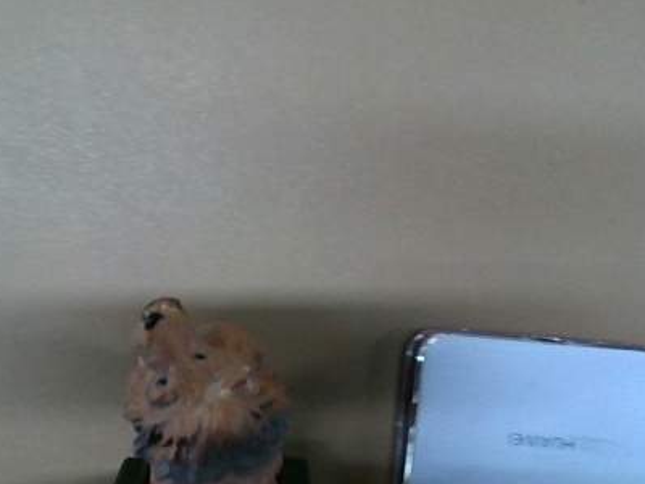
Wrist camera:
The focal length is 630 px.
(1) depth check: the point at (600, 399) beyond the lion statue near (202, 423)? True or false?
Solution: true
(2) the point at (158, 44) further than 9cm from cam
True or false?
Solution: true
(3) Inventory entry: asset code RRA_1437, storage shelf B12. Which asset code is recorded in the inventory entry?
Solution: The recorded asset code is RRA_1437.
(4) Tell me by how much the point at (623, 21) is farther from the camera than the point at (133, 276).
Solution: about 2.8cm
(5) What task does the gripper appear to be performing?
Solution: Grasping a small animal figurine
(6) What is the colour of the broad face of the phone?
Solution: Pale bluish-white
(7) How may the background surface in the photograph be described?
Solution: A plain, greyish-brown surface
